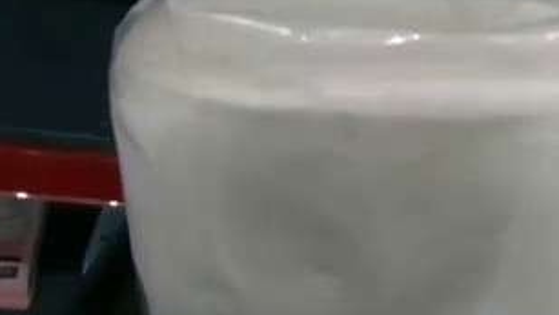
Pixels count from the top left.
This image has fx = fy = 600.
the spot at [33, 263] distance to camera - 73.0 centimetres.
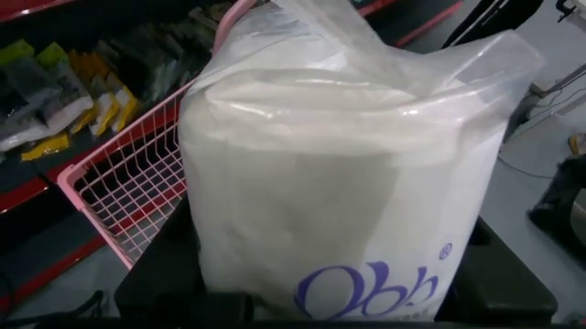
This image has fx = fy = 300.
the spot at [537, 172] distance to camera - 176.0 centimetres.
